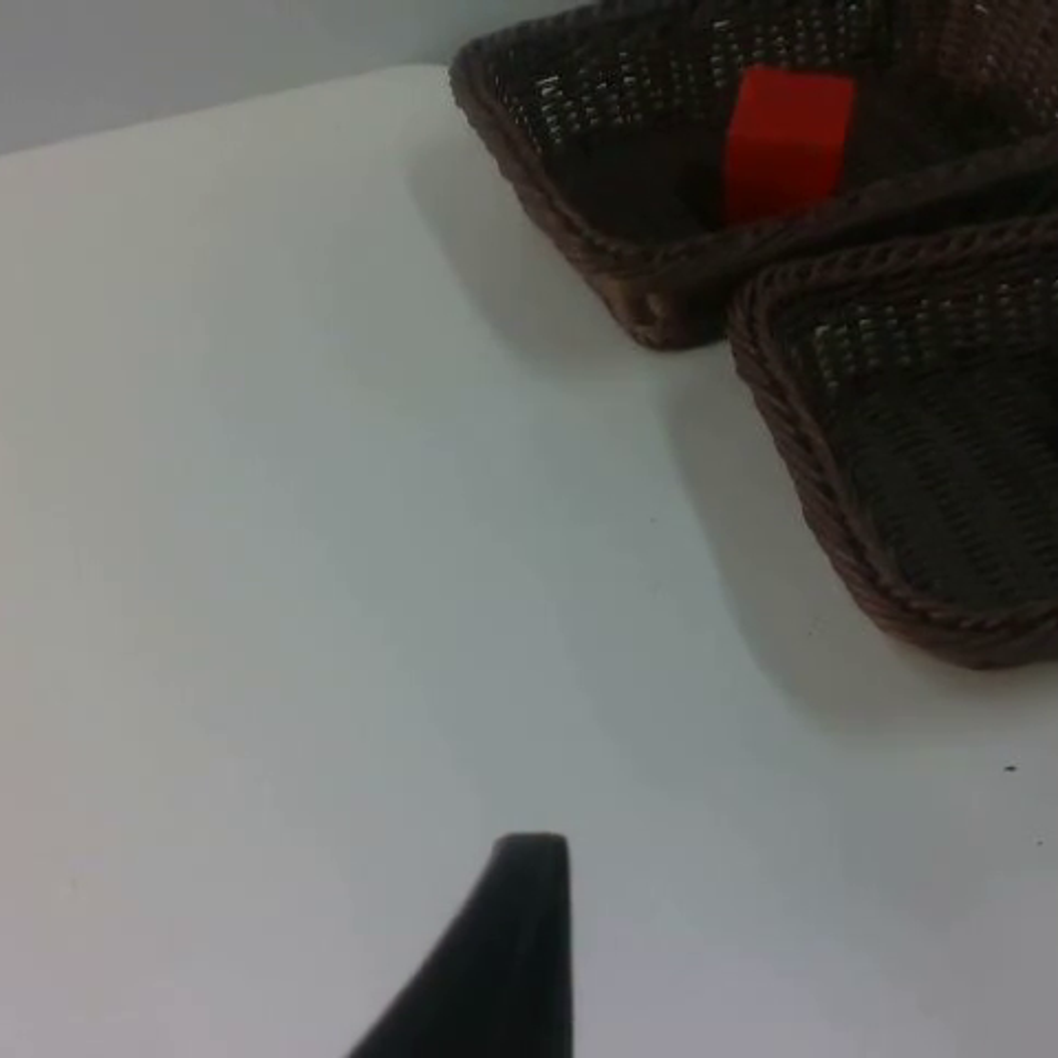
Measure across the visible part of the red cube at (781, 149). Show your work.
Actual span ≈ 4.8 cm
Edges: (728, 143), (842, 157)
Span in pixels = √((842 − 728)² + (157 − 143)²) = 115 px
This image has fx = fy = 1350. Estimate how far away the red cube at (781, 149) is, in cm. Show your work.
Distance = focal length × actual span ÷ span in pixels = 1350 × 4.8 ÷ 115 = 56.3 cm
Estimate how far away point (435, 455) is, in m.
0.547
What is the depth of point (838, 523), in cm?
43.9
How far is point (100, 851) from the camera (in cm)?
43.5
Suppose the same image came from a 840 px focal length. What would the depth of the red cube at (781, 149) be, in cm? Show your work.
Distance = focal length × actual span ÷ span in pixels = 840 × 4.8 ÷ 115 = 35.1 cm
